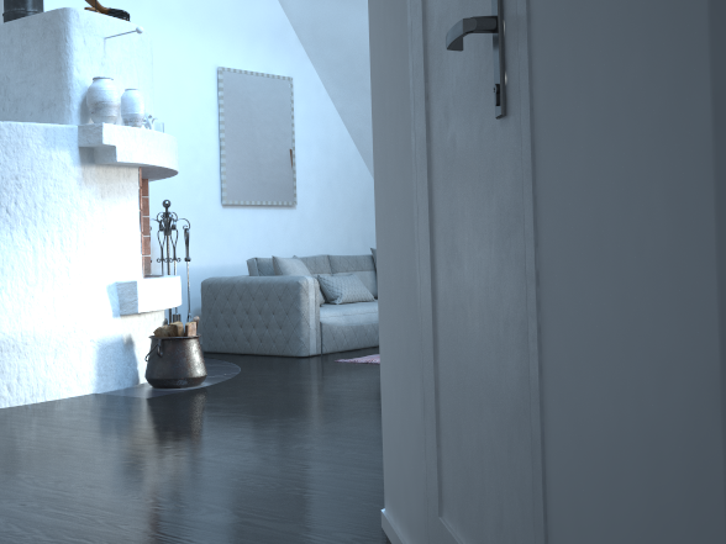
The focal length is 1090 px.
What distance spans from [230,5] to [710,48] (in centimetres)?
891

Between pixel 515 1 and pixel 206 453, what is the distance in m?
3.14

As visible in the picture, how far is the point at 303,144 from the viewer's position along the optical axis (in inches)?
403

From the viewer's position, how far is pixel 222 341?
8.68 meters

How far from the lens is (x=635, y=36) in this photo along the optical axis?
3.67 feet

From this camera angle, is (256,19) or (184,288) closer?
(184,288)

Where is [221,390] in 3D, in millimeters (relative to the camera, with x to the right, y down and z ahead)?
(-827, 692, 6366)

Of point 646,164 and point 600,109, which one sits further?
point 600,109

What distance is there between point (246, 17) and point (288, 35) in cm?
57

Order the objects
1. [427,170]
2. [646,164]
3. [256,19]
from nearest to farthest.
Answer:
[646,164] → [427,170] → [256,19]

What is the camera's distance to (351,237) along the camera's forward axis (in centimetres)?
1081

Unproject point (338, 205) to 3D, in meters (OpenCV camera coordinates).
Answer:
(-0.24, -0.65, 10.66)

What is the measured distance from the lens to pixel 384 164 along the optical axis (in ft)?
9.63

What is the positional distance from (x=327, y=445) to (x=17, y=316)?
7.62 ft

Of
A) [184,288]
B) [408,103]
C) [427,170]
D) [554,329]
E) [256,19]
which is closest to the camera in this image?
[554,329]

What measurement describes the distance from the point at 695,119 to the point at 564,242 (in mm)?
411

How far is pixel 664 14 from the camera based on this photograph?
41.0 inches

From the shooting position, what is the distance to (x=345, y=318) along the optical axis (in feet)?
28.5

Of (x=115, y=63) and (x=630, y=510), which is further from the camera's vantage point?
(x=115, y=63)

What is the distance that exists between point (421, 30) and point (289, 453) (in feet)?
7.93

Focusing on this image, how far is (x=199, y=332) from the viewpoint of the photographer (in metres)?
9.13

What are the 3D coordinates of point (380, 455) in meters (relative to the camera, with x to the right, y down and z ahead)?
(0.07, 0.71, 4.25)

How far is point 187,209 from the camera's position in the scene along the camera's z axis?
903 centimetres
